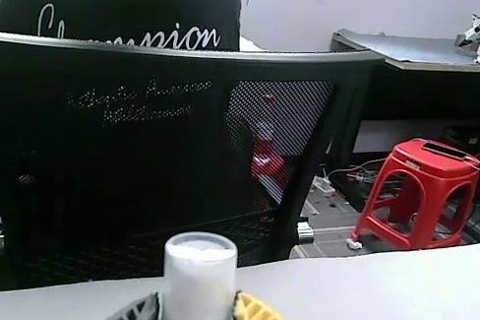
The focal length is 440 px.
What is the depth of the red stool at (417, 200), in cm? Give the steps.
True size ≈ 39.9 cm
Opposite edges: (371, 185), (468, 216)
Apparent size = sqrt((468 - 371)^2 + (216 - 185)^2) = 102 px
Depth = focal length * true size / apparent size = 440 * 39.9 / 102 = 172.1 cm
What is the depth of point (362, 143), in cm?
232.4
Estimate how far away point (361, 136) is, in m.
2.297
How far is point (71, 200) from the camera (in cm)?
59.7
